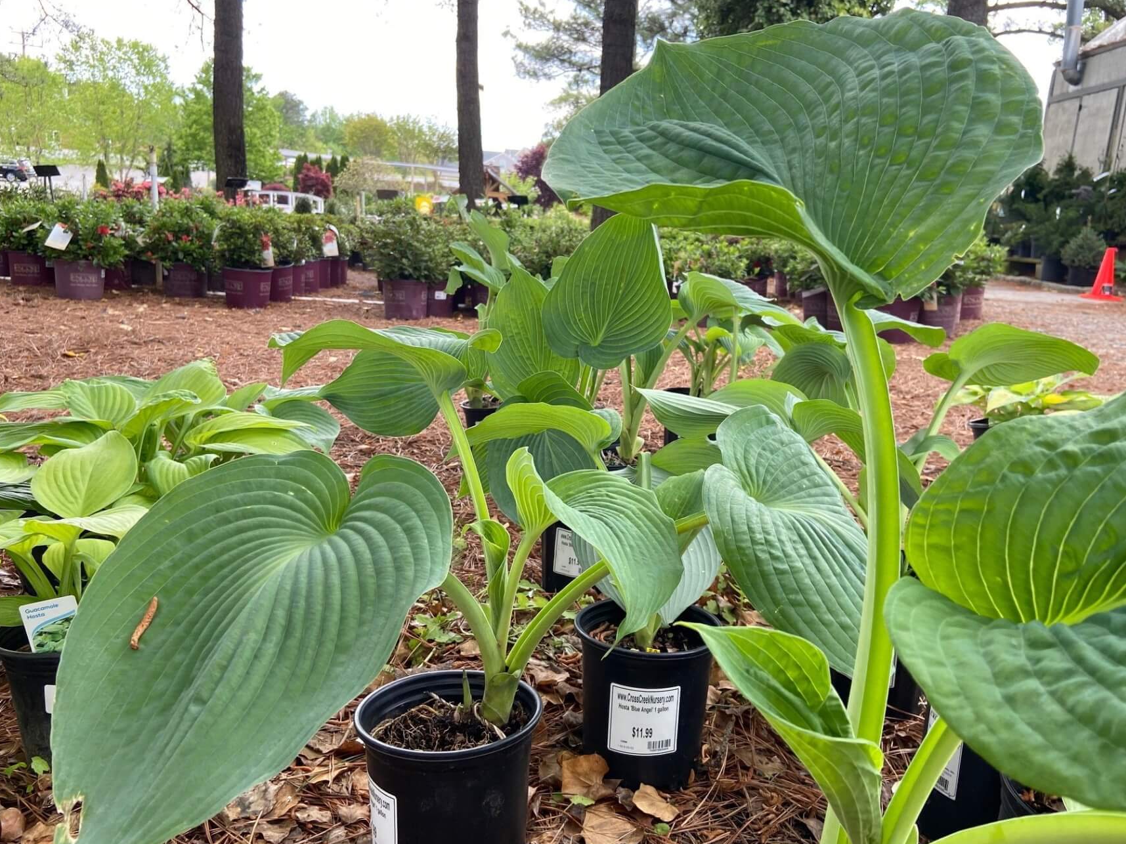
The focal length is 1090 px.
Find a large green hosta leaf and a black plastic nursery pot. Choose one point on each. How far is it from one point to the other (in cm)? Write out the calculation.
Large green hosta leaf: pixel (815, 142), depth ≈ 63.8 cm
Black plastic nursery pot: pixel (643, 701), depth ≈ 96.2 cm
Gap in the image plane ≈ 41.5 cm
Depth gap = 96.2 - 63.8 = 32.4 cm
Distance = sqrt(gap in the image plane^2 + depth gap^2) = sqrt(41.5^2 + 32.4^2) = 52.6 cm
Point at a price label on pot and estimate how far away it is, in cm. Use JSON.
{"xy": [384, 827], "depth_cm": 81.5}
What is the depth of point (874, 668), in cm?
64.2
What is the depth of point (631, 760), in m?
0.99
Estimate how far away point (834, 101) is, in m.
0.64
